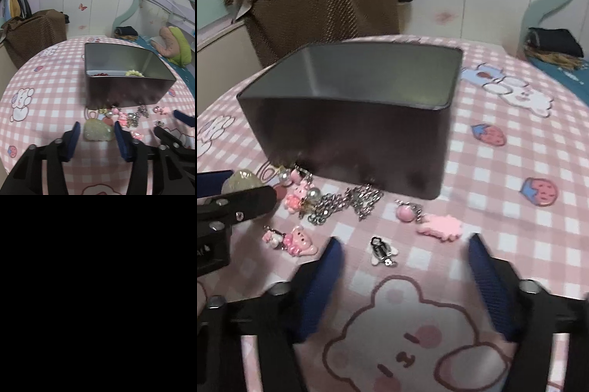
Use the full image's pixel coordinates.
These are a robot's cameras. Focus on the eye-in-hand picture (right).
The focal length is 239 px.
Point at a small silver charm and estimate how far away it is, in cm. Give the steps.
Position in the image: (381, 251)
Opposite edges: (371, 251), (398, 251)
Size in pixels = 398 - 371 = 27 px
Physical size ≈ 1.5 cm
Distance from the camera = focal length * physical size / size in pixels = 239 * 1.5 / 27 = 13.3 cm
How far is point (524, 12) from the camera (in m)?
1.03
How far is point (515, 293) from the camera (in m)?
0.07
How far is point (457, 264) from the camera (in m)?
0.12
